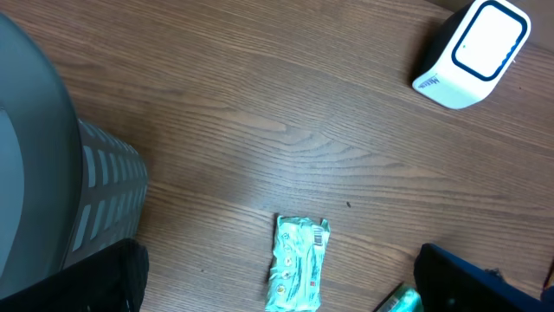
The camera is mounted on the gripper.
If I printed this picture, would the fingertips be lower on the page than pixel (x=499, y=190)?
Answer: Yes.
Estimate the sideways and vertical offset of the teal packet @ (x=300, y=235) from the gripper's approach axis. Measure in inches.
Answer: In the tool frame, pointing the fingers straight at the teal packet @ (x=300, y=235) calls for a shift of 1.2 inches to the right and 7.2 inches down.
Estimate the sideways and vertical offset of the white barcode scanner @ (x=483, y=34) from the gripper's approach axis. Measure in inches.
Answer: Go 10.3 inches to the right and 2.2 inches up.
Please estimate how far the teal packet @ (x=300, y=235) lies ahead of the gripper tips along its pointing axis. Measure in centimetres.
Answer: About 21.7 centimetres, forward only.
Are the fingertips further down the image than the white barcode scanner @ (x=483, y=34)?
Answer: Yes.
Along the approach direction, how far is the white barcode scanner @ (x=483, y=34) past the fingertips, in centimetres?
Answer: Approximately 31.9 centimetres.
